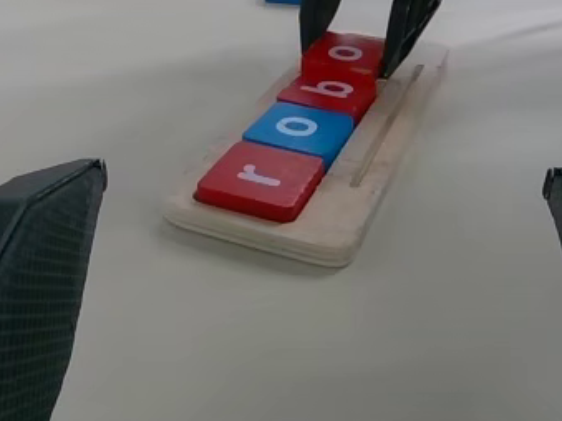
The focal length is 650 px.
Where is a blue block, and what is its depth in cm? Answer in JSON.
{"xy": [305, 130], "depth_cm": 22.8}
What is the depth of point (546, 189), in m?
0.104
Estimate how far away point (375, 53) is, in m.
0.269
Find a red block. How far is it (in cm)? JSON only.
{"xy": [266, 183], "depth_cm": 20.1}
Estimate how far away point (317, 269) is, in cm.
18.3
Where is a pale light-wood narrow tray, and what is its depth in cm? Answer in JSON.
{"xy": [324, 237], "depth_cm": 18.6}
